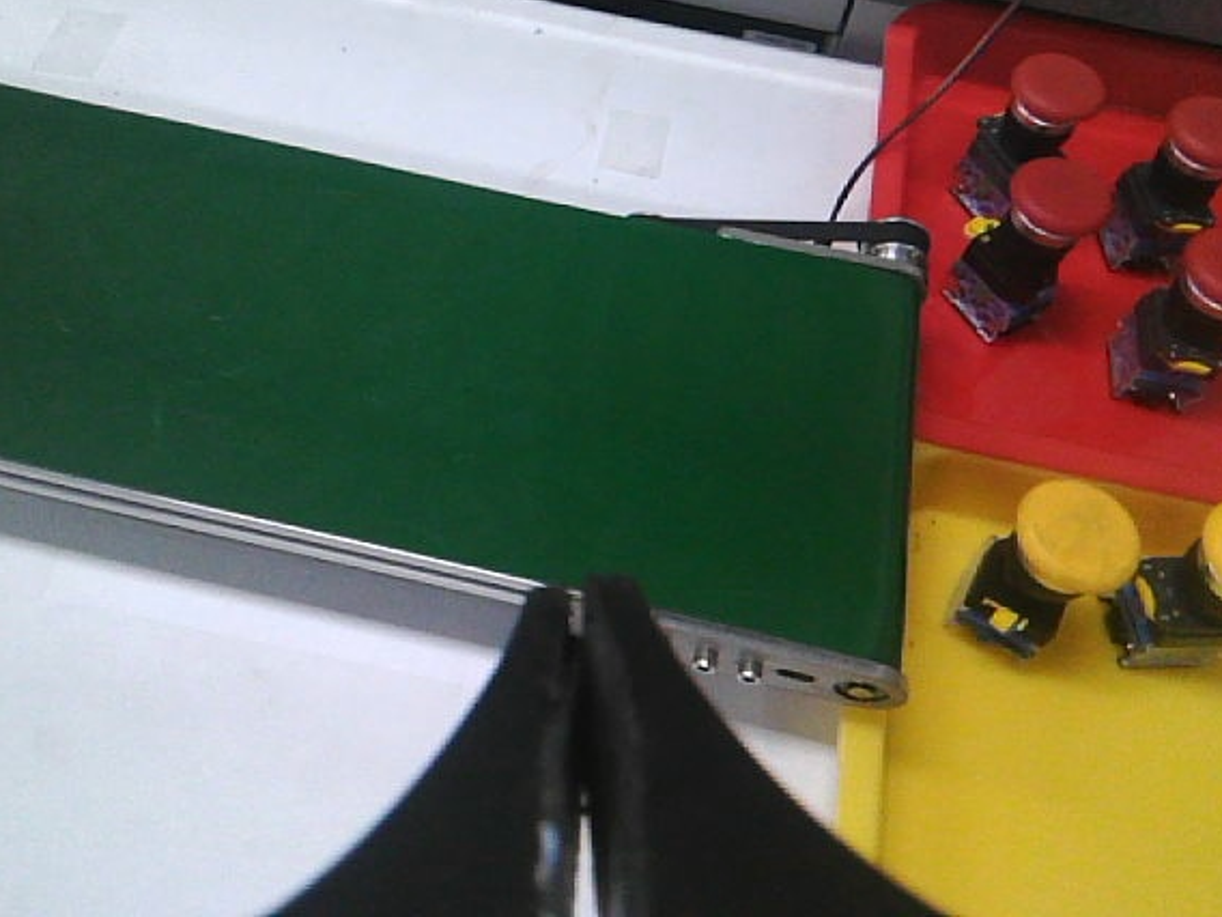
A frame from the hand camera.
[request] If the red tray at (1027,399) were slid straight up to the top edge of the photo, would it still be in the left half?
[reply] No.
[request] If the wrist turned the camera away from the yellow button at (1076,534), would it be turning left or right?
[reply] Left.
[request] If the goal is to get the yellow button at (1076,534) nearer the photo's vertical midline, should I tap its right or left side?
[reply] Right.
